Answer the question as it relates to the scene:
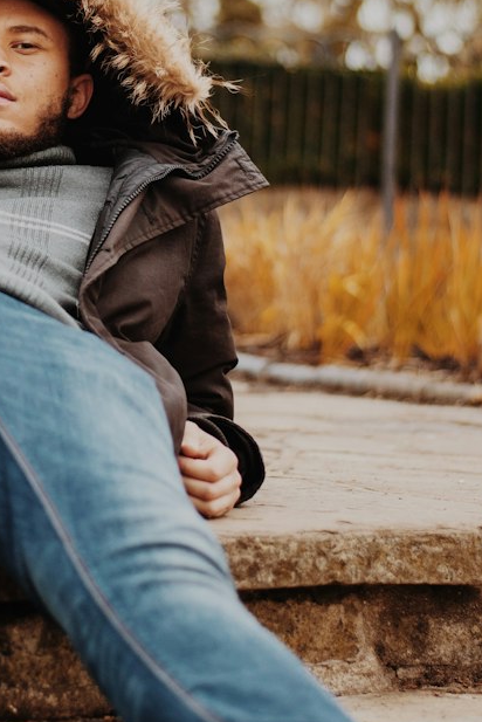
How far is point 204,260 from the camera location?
7.74 ft

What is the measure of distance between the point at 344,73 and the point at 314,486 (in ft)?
26.0

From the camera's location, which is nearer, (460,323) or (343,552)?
(343,552)

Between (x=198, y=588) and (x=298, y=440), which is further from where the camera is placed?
(x=298, y=440)

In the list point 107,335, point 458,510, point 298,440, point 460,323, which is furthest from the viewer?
point 460,323

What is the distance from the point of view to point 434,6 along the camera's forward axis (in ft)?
60.0

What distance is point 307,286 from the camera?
589 cm

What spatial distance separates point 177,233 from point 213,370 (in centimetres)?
23

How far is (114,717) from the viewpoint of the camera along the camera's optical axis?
209cm

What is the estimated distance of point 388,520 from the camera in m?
2.36

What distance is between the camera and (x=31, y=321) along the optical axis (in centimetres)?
197

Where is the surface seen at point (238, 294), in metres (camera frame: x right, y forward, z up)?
(-0.01, 6.50, 0.30)

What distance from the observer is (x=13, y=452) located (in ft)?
5.86

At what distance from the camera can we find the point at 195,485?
7.16 ft

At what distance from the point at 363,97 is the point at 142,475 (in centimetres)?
889

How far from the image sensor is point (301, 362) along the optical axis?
5726 millimetres

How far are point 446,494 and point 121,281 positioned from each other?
0.85 m

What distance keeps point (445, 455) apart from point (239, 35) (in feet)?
24.5

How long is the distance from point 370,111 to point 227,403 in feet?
27.2

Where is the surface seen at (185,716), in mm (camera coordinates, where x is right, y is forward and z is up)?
(-61, 1574, -369)

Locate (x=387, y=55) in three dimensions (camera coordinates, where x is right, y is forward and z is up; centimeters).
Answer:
(101, 984, 209)

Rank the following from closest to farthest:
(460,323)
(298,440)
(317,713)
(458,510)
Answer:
(317,713) → (458,510) → (298,440) → (460,323)

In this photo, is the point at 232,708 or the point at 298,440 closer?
the point at 232,708
